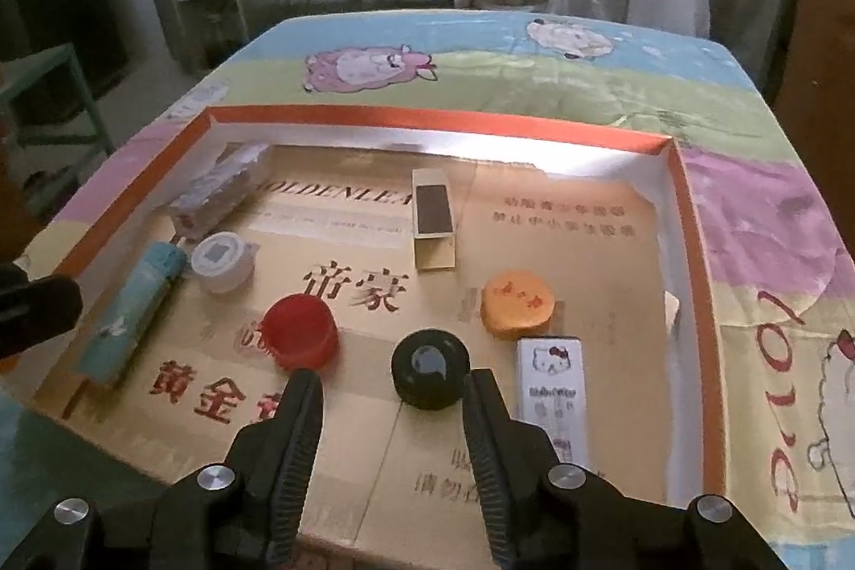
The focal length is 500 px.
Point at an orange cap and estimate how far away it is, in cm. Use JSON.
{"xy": [517, 303], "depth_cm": 19.1}
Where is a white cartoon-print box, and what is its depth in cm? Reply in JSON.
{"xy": [553, 383], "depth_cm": 16.6}
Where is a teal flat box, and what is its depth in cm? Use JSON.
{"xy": [128, 311], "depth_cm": 21.2}
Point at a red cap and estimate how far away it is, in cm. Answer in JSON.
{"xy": [298, 331], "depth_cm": 19.4}
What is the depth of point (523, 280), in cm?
19.7
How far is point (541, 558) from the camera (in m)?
0.07
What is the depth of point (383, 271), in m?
0.23
